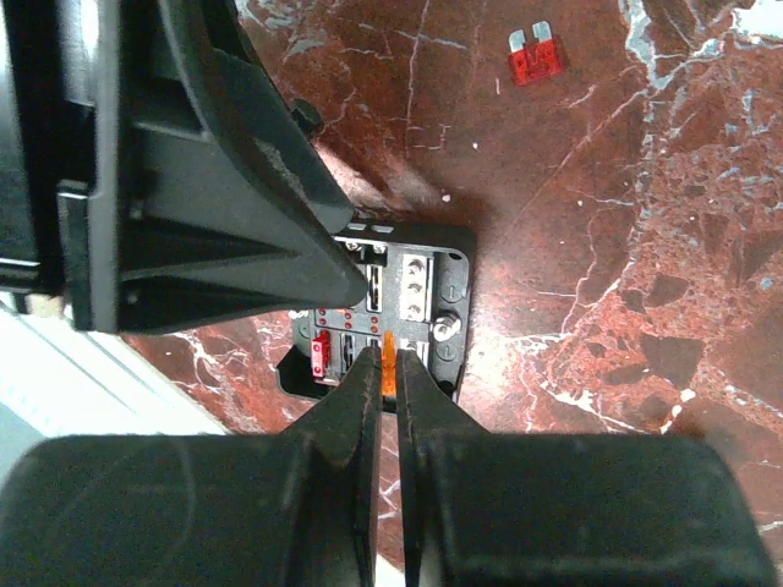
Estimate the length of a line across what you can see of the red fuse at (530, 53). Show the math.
Physical size ≈ 1.7 cm
Endpoints: (509, 61), (555, 45)
Size in the image = √((555 − 509)² + (61 − 45)²) = 49 px
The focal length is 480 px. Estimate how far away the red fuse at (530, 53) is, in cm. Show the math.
Depth = focal length × physical size / size in the image = 480 × 1.7 / 49 = 16.7 cm
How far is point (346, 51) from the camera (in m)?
0.195
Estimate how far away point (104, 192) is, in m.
0.095
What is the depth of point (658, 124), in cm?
17.6
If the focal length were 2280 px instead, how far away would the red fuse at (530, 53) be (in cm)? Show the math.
Depth = focal length × physical size / size in the image = 2280 × 1.7 / 49 = 79.1 cm
